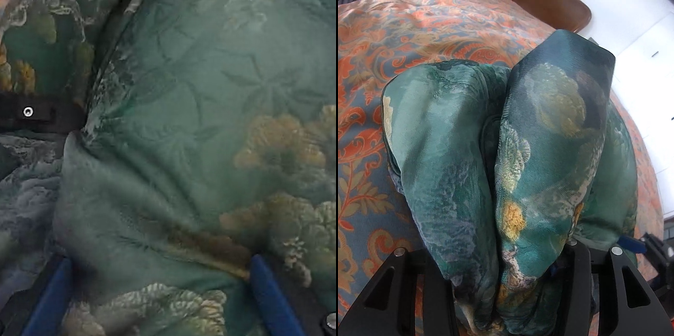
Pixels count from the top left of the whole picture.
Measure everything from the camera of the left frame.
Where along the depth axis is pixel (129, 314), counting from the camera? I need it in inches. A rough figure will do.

around 3 in

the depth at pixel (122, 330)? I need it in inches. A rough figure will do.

around 3 in

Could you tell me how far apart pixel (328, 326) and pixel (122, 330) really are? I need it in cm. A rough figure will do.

around 6 cm

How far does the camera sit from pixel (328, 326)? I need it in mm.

around 64 mm

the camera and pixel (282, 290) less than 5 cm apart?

nope

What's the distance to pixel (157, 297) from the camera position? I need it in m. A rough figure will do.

around 0.09 m

